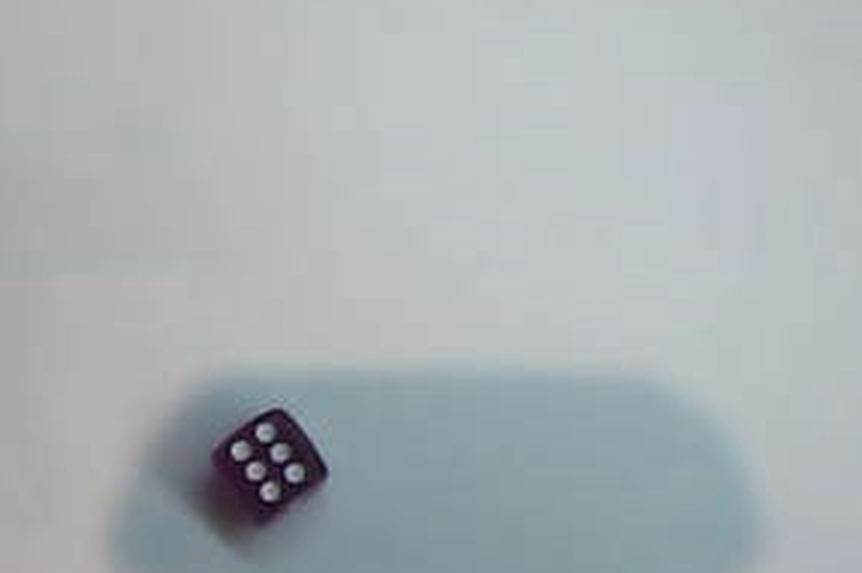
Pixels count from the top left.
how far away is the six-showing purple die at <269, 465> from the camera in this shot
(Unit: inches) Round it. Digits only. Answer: 7
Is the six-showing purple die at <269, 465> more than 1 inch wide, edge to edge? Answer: No.
